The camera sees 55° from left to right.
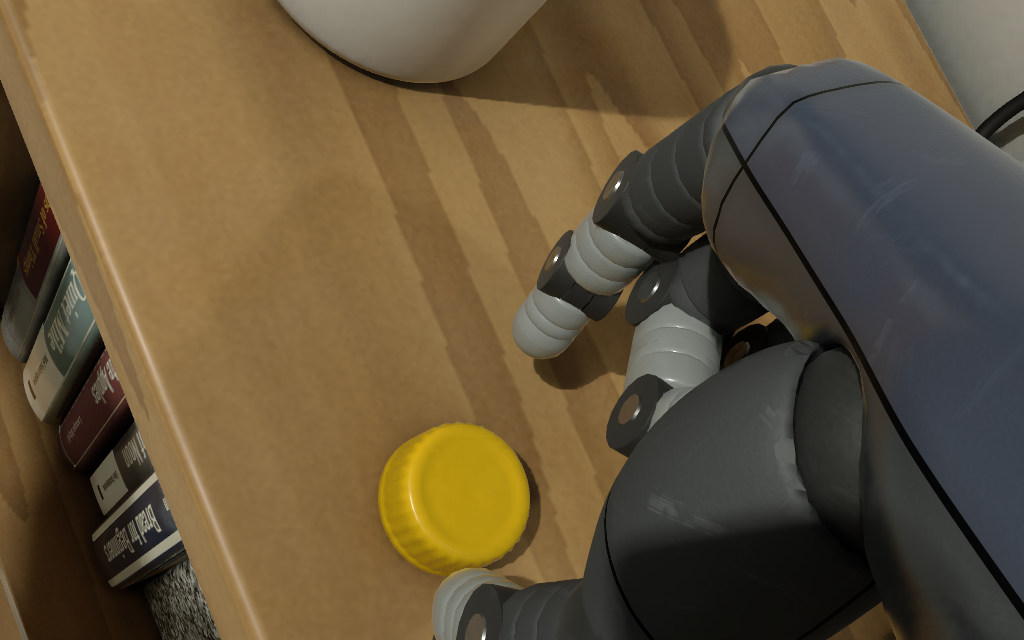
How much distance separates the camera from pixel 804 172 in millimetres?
113

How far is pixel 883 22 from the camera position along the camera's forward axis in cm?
39.6

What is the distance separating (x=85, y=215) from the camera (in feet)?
0.652

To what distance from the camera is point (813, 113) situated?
0.390 ft

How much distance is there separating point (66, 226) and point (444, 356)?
0.284 feet

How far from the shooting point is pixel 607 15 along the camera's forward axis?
12.05 inches

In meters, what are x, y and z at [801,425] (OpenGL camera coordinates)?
(0.029, -0.010, -0.097)

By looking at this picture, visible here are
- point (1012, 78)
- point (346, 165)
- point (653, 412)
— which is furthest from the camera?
point (1012, 78)

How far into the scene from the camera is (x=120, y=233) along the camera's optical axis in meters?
0.200

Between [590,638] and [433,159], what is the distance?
0.153 metres

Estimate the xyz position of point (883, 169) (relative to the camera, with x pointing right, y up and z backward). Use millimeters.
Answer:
(40, 16, -105)

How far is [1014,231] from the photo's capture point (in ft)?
0.302

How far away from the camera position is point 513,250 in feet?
0.828

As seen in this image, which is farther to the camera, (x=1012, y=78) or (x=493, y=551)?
(x=1012, y=78)

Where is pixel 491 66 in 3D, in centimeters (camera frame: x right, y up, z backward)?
(-0.6, 7.0, -27.2)

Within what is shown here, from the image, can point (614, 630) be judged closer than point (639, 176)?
Yes

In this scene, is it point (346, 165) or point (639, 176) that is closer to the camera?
point (639, 176)

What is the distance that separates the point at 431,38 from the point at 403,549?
0.118 metres

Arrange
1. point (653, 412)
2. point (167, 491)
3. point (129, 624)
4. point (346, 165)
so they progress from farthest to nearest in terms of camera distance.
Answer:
point (129, 624) > point (346, 165) > point (167, 491) > point (653, 412)

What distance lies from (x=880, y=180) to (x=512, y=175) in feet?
0.537

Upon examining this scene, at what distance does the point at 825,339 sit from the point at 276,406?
0.132m

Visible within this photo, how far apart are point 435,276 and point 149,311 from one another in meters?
0.068

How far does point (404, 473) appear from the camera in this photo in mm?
201
